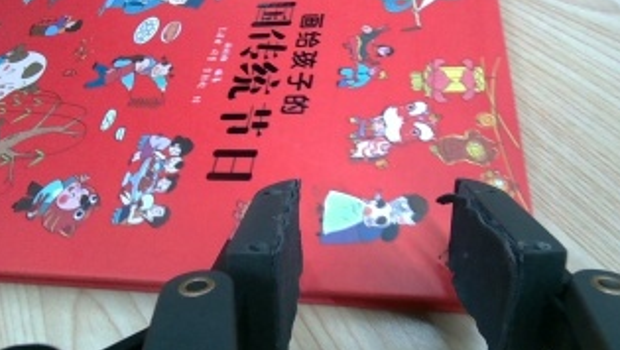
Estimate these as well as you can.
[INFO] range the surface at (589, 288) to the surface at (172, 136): 13.2 centimeters.
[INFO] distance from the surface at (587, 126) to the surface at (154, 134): 14.9 centimeters.
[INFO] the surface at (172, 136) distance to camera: 15.3 centimeters.
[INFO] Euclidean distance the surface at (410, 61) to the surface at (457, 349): 9.8 centimeters.
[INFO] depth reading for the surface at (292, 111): 15.0 centimeters.
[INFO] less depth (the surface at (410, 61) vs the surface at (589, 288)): The surface at (589, 288).
